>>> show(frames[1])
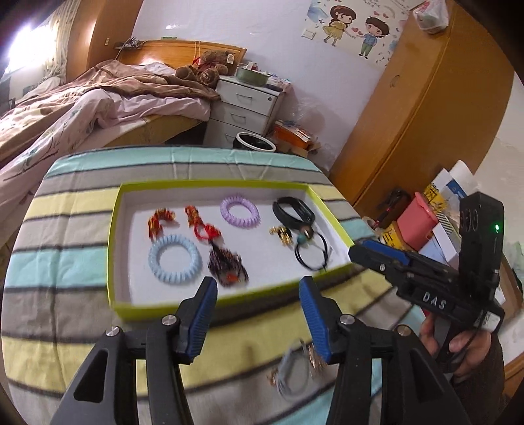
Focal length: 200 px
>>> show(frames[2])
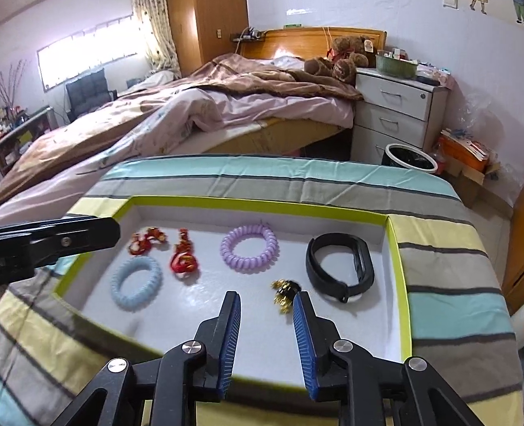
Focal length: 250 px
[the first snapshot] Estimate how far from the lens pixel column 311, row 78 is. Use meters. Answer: 1.209
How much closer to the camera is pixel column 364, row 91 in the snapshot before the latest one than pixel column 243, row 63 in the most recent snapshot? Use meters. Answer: 0.561
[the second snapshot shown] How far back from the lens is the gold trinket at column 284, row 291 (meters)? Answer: 0.172
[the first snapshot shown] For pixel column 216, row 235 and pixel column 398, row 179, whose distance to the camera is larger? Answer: pixel column 398, row 179
